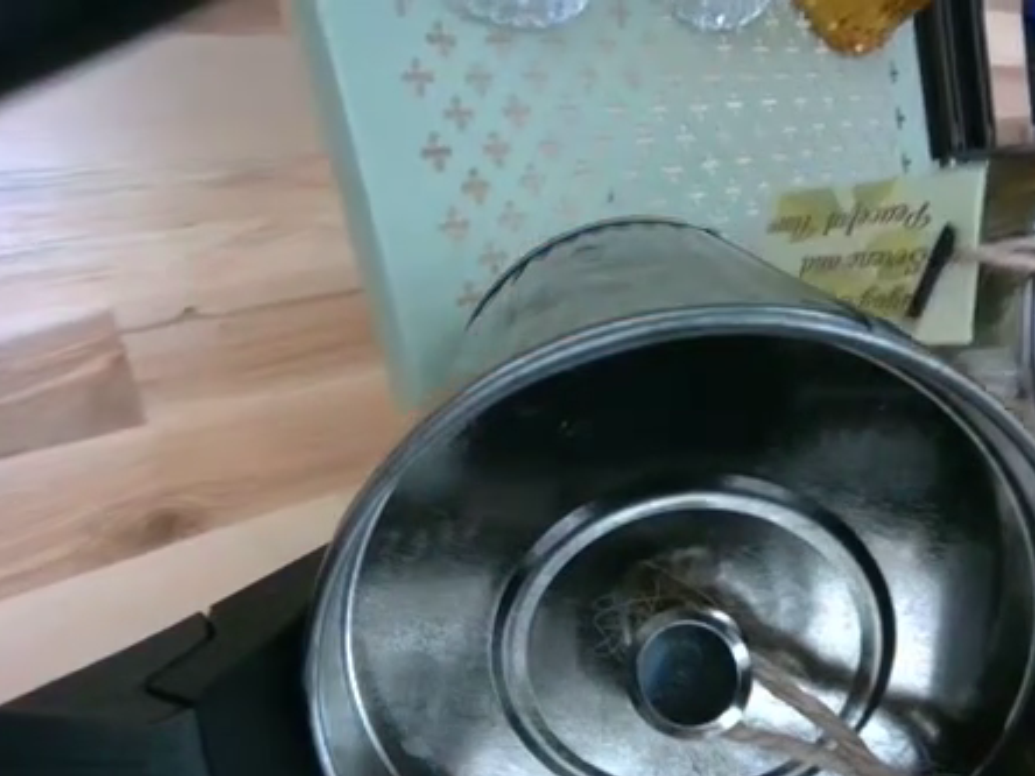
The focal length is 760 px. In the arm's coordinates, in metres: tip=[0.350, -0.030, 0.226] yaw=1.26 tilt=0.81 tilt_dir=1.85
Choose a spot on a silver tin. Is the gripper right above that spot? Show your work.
Silver tin: at (716, 481)
Where the gripper would land: (669, 558)
Offset right in the picture ≈ -0.019 m, after correcting for the viewing angle (in raw pixels, the point is right of the landing spot)
Offset up in the picture ≈ 0.012 m
Picture right, in the arm's axes = (cos(yaw), sin(yaw)) = (cos(1.26), sin(1.26)) = (0.306, 0.952)
Picture up, in the arm's axes = (-sin(yaw), cos(yaw)) = (-0.952, 0.306)
Move = offset right × picture right + offset up × picture up = -0.019 × (0.306, 0.952) + 0.012 × (-0.952, 0.306) = (-0.017, -0.014) m
New position = tip + move = (0.350, -0.030) + (-0.017, -0.014) = (0.333, -0.044) m
Length of the move = √((-0.017)² + (-0.014)²) = 0.022 m
Lined up (within 0.02 m)? 0.022 ≥ 0.02, so no
